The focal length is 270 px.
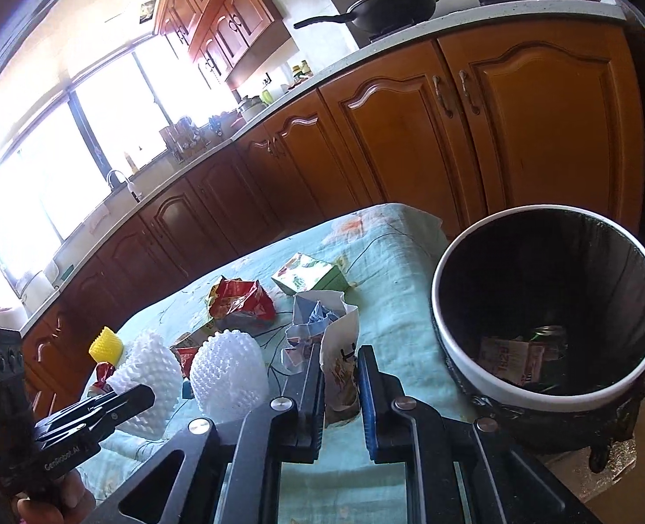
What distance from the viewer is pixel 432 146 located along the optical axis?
0.65 m

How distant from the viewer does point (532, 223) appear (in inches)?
8.23

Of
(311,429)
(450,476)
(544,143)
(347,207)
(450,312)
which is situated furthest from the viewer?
(347,207)

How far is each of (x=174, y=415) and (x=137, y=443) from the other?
0.08 metres

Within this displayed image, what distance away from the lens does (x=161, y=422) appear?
15.8 cm

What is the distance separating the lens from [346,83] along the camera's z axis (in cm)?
69.2

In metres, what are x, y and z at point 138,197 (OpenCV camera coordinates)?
(-1.297, -0.475, 1.539)

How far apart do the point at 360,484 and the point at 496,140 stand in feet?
2.27

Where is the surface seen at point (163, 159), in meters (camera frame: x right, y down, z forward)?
(-1.189, -0.777, 1.656)

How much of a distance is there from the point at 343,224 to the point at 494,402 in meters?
0.33

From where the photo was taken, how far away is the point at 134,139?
1.60 meters

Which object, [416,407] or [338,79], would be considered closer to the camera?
[416,407]

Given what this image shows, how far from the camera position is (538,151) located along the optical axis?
426 mm

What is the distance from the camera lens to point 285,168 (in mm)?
1289

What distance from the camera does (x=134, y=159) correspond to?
161.5 centimetres

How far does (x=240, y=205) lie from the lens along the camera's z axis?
1.62 meters

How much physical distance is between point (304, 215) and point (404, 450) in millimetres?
1470

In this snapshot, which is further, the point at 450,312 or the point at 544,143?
the point at 544,143

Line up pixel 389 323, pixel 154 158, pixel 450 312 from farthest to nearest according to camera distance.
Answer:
pixel 154 158
pixel 389 323
pixel 450 312

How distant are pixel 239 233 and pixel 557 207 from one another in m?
1.65

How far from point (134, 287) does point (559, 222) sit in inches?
69.73

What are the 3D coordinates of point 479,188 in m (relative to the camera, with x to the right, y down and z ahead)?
(0.420, -0.207, 0.624)
